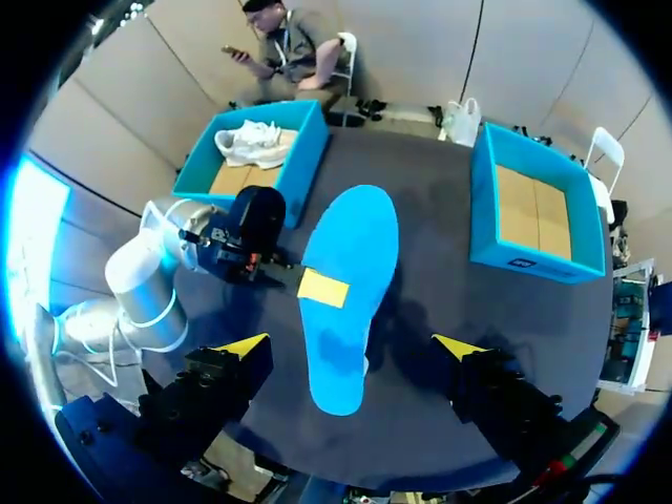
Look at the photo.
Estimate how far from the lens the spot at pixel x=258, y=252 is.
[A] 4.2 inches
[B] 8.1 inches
[B] 8.1 inches

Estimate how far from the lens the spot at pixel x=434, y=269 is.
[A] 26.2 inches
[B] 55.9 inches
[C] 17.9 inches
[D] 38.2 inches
[C] 17.9 inches

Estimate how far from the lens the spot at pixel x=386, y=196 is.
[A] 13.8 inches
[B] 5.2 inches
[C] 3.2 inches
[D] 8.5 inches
[D] 8.5 inches

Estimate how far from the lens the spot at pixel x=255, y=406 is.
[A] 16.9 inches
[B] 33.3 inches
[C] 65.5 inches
[A] 16.9 inches

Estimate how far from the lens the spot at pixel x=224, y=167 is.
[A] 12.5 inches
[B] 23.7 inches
[B] 23.7 inches

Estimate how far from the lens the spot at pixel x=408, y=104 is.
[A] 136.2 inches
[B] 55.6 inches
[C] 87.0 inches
[B] 55.6 inches

